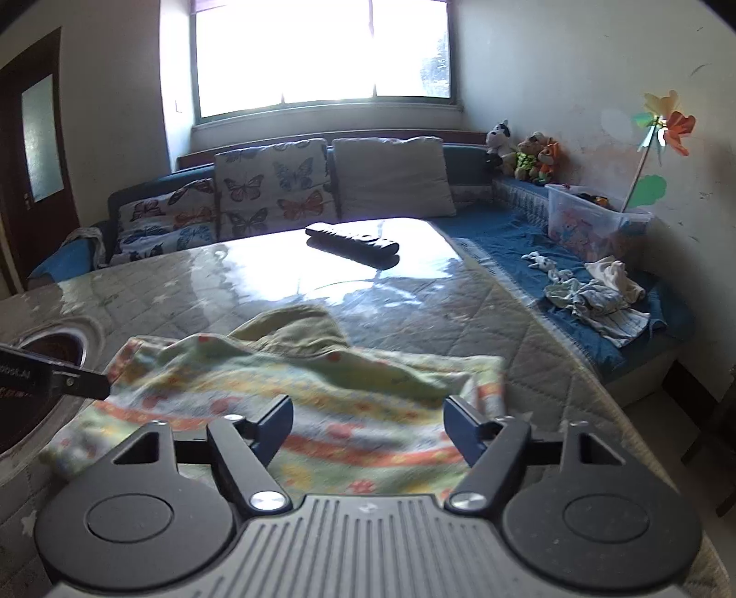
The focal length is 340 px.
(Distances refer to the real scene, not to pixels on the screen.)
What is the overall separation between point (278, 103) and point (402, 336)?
2.610 meters

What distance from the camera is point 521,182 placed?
5.188 ft

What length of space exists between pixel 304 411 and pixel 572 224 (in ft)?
4.424

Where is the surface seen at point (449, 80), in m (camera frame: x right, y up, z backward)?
(0.675, 1.971, -2.271)

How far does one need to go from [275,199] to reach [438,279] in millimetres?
1438

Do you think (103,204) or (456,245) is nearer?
(456,245)

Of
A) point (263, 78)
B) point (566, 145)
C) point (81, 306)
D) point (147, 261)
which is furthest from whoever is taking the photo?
point (263, 78)

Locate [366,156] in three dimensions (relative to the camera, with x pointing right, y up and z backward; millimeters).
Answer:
(-4, 837, -1633)

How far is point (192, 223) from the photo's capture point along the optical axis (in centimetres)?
155.1

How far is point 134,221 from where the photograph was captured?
150.0cm

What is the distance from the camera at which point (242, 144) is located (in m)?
1.870

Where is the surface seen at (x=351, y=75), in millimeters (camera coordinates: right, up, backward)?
(-124, 1888, -2165)

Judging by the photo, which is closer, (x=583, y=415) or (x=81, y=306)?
(x=583, y=415)

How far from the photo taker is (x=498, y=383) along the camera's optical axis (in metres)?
0.217

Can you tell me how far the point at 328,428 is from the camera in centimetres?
19.0

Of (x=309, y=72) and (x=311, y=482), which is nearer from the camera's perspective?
(x=311, y=482)

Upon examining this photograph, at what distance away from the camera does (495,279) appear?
383mm

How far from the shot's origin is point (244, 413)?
190 mm

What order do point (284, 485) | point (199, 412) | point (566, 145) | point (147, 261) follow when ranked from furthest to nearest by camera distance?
point (566, 145), point (147, 261), point (199, 412), point (284, 485)

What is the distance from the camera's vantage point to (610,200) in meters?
1.157

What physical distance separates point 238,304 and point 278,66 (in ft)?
8.475

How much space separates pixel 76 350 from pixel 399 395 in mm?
375

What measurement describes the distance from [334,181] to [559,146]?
3.965ft
